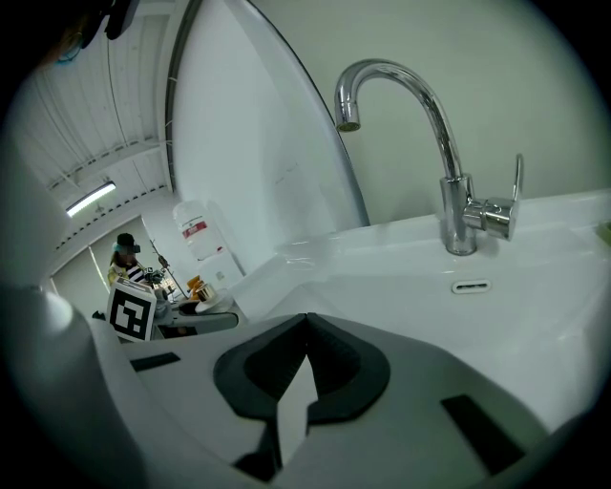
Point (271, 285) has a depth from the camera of 38.2 centimeters.
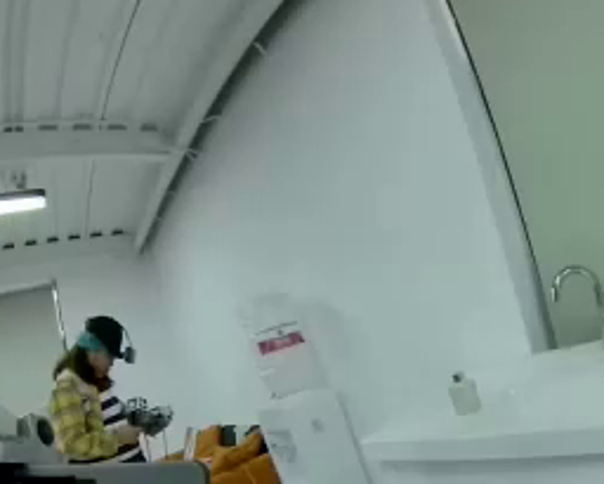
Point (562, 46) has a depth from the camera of 95.9 centimeters.
